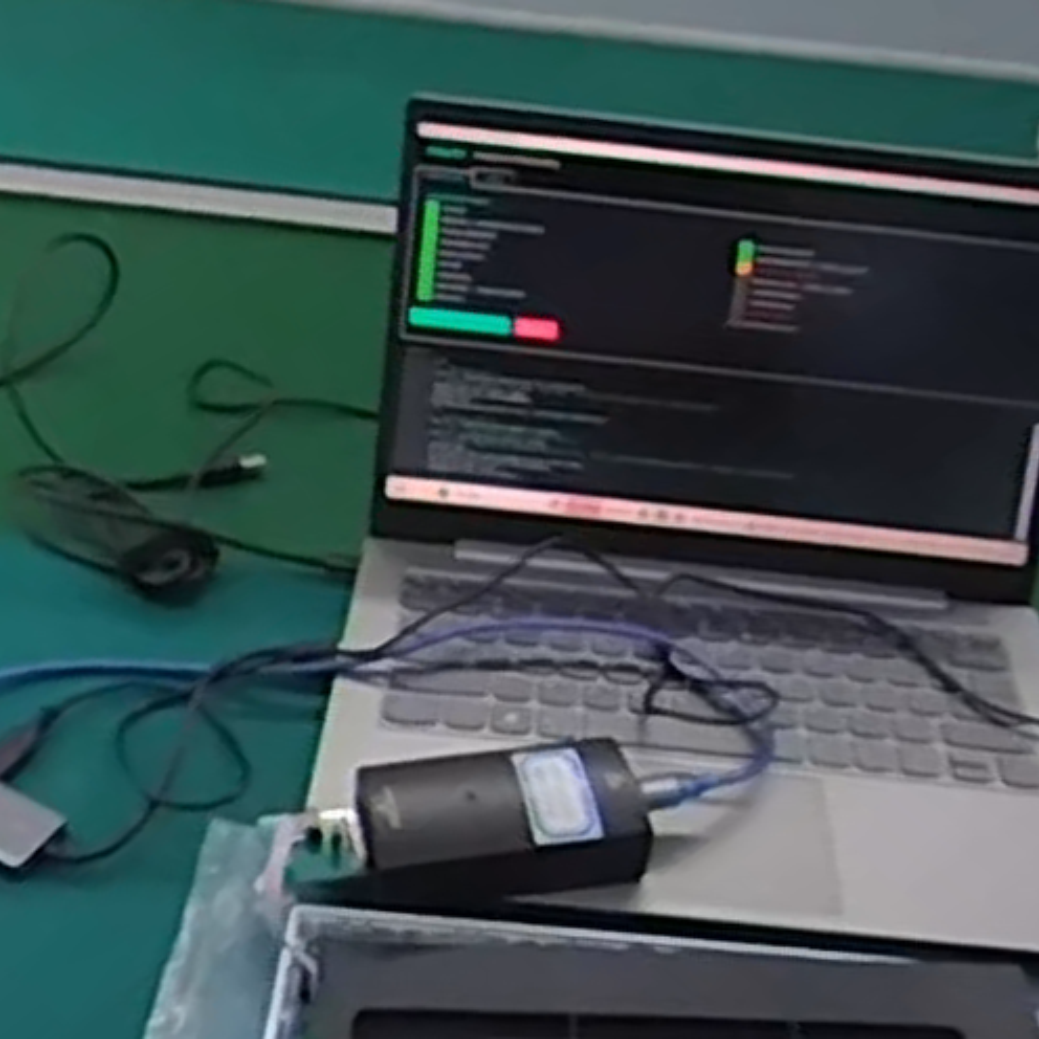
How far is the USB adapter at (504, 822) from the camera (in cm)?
56.8
